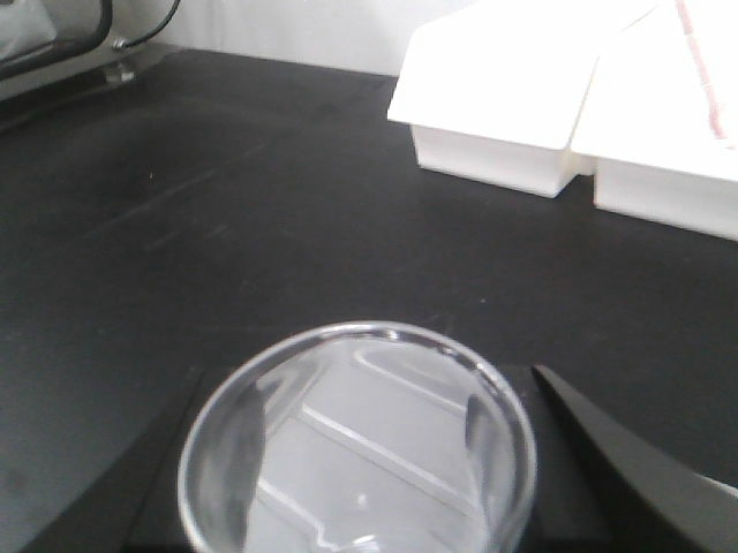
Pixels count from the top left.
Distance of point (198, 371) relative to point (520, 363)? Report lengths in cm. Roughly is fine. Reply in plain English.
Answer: Straight-line distance, point (520, 363) to point (198, 371): 18 centimetres.
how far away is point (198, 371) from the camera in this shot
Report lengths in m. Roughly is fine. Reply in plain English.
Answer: Point (198, 371) has a depth from the camera of 0.32 metres.
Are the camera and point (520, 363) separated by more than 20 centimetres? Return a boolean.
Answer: true
